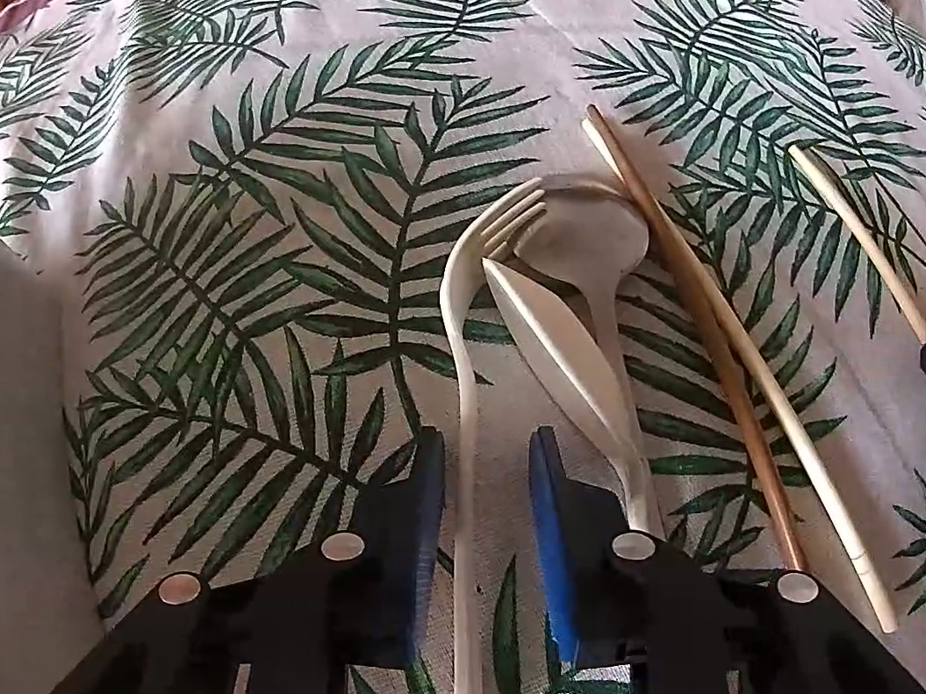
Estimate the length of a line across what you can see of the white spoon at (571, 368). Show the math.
Physical size: about 6.8 cm
Edge pixels: (507, 267), (654, 501)
Size in pixels = sqrt((654 - 507)^2 + (501 - 267)^2) = 276 px
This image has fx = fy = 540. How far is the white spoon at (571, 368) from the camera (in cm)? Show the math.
Distance from the camera = focal length * physical size / size in pixels = 540 * 6.8 / 276 = 13.3 cm
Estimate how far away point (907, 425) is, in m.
0.131
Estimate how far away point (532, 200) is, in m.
0.149
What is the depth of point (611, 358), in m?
0.136
